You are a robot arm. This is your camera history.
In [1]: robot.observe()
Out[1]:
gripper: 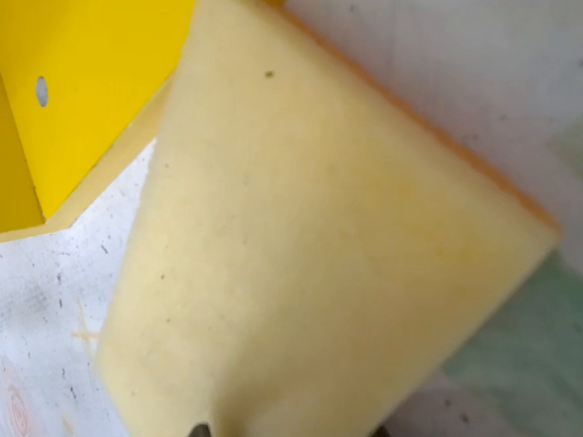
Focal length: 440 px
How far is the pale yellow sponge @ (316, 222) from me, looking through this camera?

I'd say 7.1cm.

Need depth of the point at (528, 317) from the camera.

Looks like 7.3cm.

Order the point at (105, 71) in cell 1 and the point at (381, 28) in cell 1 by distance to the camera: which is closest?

Closer: the point at (381, 28) in cell 1

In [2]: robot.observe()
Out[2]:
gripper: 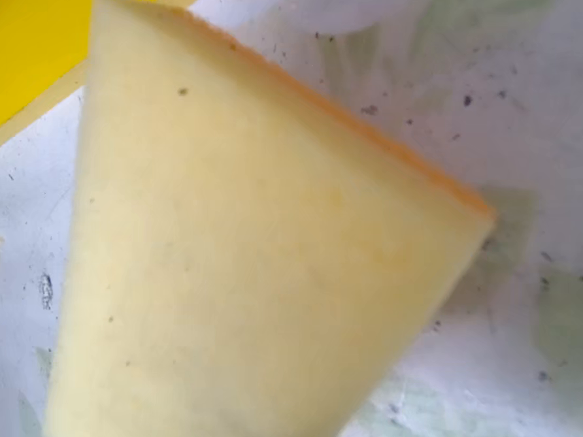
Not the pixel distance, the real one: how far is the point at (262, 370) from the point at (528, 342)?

Estimated: 7.1cm.

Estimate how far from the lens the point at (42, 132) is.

Roughly 21.1cm.

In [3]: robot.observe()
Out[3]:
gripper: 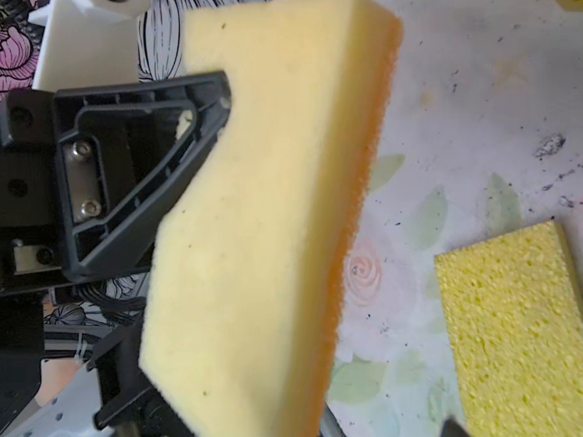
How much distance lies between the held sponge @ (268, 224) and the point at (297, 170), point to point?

About 1.6cm apart.

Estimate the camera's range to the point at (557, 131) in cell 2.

10.1cm from the camera.

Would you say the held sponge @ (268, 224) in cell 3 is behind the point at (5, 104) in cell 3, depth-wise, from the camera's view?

no

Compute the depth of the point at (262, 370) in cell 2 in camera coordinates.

The depth is 8.2cm.

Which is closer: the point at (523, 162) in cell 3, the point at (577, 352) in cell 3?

Going with the point at (577, 352) in cell 3.

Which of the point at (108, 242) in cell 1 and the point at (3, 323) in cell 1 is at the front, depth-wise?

Pretty sure it's the point at (108, 242) in cell 1.

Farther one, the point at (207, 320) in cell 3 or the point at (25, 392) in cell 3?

The point at (25, 392) in cell 3 is the more distant one.

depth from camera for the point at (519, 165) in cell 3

Somewhere near 28.1cm.

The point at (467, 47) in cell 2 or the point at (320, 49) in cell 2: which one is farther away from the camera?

The point at (320, 49) in cell 2 is the more distant one.

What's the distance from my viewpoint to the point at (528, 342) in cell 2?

Estimated at 11.1cm.

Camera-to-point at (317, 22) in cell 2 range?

The camera is 12.8cm from the point at (317, 22) in cell 2.

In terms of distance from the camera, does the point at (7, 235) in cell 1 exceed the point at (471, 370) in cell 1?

yes

